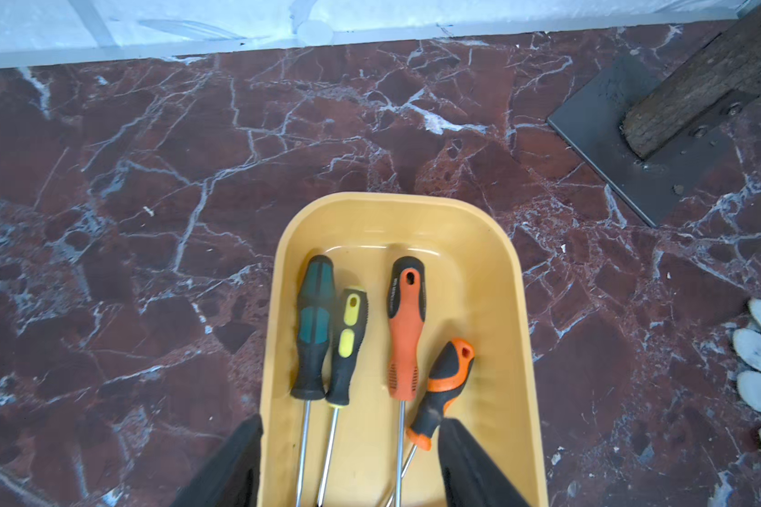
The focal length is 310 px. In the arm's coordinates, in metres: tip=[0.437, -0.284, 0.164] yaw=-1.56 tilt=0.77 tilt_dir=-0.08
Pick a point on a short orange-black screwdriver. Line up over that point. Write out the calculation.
Short orange-black screwdriver: pixel (443, 393)
Where the gripper would land: (332, 394)
Offset right in the image: about 0.081 m
Offset up in the image: about 0.000 m
Image right, in the arm's axes = (cos(yaw), sin(yaw)) = (cos(-1.56), sin(-1.56)) = (0.011, -1.000)
Image up, in the arm's axes = (-sin(yaw), cos(yaw)) = (1.000, 0.011)
Move = offset right * image right + offset up * image up = 0.081 * (0.011, -1.000) + 0.000 * (1.000, 0.011) = (0.001, -0.081) m
New position = tip + move = (0.437, -0.284) + (0.001, -0.081) = (0.438, -0.365) m
Distance to move = sqrt(0.001^2 + (-0.081)^2) = 0.081 m
Lined up before moving (within 0.02 m)? 0.081 >= 0.02, so no
